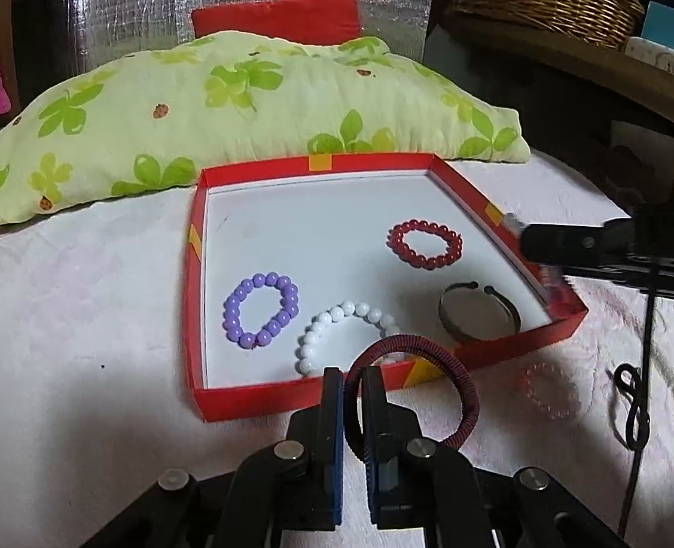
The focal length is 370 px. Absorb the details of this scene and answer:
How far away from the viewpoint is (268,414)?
18.6 centimetres

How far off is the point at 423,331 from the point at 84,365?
0.23 meters

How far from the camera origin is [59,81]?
678mm

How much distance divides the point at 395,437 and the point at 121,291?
25.0 centimetres

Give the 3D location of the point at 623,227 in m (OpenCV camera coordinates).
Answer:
(0.105, -0.018, 0.105)

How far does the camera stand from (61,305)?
0.23 meters

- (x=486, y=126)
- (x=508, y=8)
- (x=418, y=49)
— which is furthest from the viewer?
(x=418, y=49)

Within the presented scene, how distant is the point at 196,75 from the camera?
378mm

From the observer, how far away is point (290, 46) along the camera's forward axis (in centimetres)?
58.3

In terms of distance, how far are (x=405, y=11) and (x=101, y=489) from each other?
1.10m

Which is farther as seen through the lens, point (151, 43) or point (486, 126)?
point (151, 43)

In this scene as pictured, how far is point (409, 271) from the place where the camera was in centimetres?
27.9

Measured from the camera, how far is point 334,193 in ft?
1.20

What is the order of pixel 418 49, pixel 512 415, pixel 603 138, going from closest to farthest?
1. pixel 512 415
2. pixel 603 138
3. pixel 418 49

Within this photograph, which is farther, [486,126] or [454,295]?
[486,126]

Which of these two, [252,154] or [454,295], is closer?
[454,295]

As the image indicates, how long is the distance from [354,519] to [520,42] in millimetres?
853

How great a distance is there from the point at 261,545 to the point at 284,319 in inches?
7.26

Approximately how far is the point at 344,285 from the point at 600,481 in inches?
8.71

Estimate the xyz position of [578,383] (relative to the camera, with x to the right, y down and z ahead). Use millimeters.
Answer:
(167, 75, 206)

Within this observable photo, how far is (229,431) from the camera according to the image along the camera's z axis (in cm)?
17.7

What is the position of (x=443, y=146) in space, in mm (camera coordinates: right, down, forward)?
(144, -174, 465)

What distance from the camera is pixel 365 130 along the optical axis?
1.383 feet
